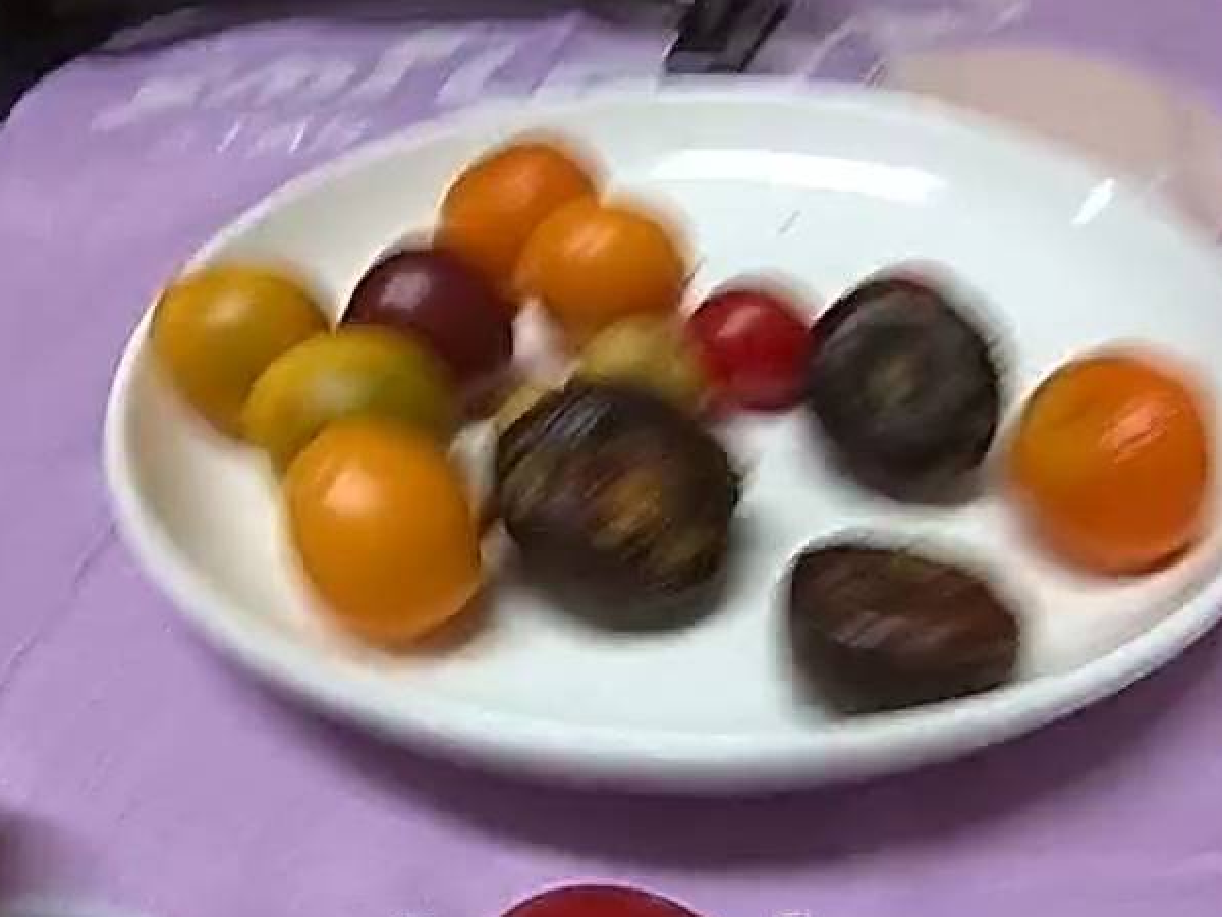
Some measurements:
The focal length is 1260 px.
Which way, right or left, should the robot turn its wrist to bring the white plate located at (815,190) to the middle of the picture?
right

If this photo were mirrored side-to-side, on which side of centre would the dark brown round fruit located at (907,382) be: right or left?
left

